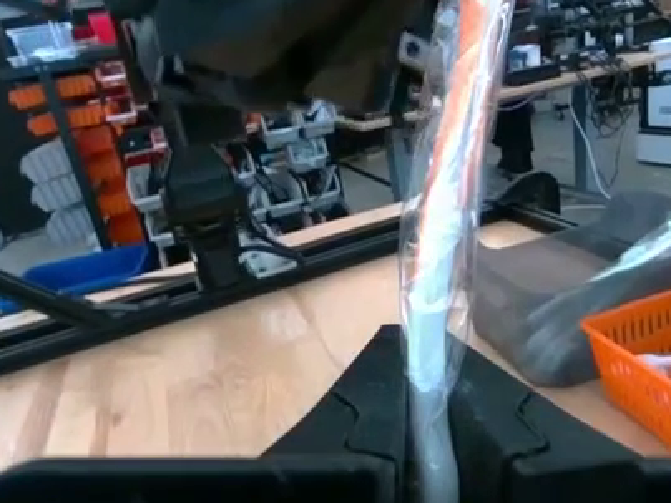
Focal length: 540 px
Need to know the nearer one: the surface at <422, 482> or the surface at <241, 364>. Answer: the surface at <422, 482>
Need to know the nearer one: the surface at <509, 117> or the surface at <553, 437>. Answer: the surface at <553, 437>
Need to know the nearer one: the surface at <203, 171> or the surface at <570, 27>. Answer: the surface at <203, 171>
What's the distance to the surface at <640, 32> from the camera position? Measure in centimetres. Answer: 318.8 cm
how far is it the surface at <241, 364> to the surface at <553, 437>
Measure in centimetres. Answer: 44.4 cm
how far is the surface at <570, 27> from the surface at <422, 482> in real life
Measure in centimetres. Answer: 338.4 cm
The surface at <640, 32> is how far from the surface at <203, 171>? Measure in centimetres. Answer: 353.1 cm
